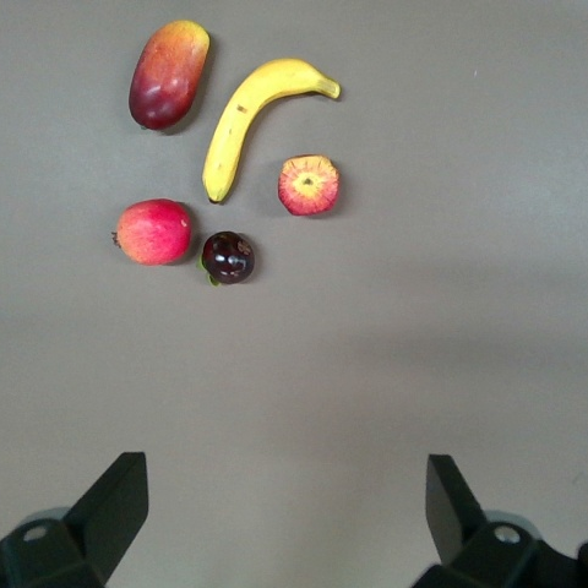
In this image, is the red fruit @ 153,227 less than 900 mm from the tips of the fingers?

Yes.

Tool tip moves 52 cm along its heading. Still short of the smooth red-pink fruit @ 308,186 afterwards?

No.

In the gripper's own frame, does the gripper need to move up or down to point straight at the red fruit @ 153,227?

Up.

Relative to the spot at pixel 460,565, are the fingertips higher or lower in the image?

Higher.

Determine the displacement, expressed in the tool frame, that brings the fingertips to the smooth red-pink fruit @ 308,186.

Right 1 mm, up 150 mm, forward 349 mm.

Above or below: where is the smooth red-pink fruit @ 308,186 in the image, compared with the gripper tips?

Above.

